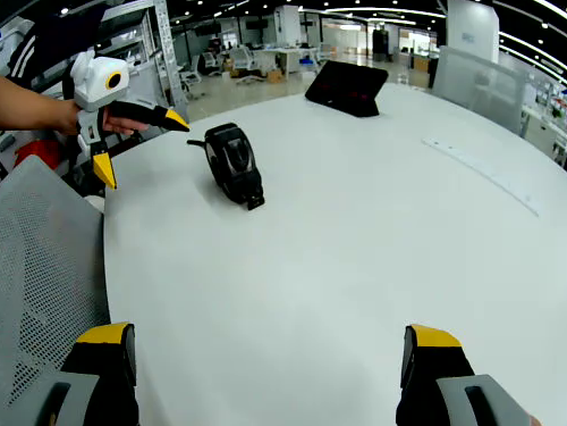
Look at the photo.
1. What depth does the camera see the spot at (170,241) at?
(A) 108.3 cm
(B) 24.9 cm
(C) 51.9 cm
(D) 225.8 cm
B
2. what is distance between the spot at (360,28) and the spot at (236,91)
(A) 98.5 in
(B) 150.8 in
B
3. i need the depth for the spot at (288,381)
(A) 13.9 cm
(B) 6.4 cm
A
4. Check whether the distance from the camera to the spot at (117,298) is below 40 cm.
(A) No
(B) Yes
B
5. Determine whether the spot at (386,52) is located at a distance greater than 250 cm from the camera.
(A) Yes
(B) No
A
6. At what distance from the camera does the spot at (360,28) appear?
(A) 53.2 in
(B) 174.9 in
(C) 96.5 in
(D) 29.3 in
B
